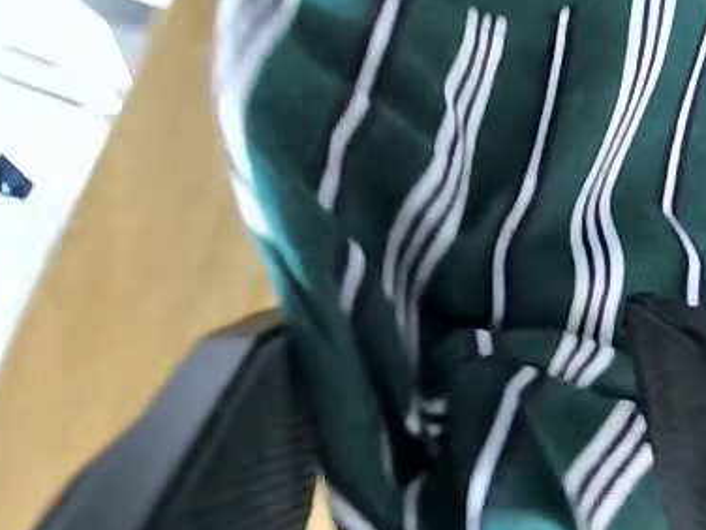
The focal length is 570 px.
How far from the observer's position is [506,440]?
0.08 meters

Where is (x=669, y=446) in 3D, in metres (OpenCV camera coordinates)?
(0.044, 0.025, 0.074)

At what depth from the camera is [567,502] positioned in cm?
7.6

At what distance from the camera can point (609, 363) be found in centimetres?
9.3

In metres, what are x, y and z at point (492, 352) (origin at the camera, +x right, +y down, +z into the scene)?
(0.023, 0.014, 0.092)

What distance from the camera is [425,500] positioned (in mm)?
80

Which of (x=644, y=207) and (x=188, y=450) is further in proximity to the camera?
(x=644, y=207)

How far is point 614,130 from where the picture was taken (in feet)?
0.37

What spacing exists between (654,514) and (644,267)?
0.144ft

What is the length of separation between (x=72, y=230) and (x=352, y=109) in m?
0.05

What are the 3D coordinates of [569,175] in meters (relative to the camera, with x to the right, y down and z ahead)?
(0.043, -0.018, 0.109)

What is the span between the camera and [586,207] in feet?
0.35

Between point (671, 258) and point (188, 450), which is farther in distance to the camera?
point (671, 258)

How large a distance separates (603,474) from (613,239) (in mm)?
45

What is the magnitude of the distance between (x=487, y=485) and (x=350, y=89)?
0.203 ft

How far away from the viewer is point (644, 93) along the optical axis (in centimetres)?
11.8

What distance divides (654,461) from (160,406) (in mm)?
69

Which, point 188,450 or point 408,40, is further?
point 408,40

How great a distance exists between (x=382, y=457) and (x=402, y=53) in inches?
2.55

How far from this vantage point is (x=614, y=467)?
0.08m

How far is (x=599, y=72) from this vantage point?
0.12 meters
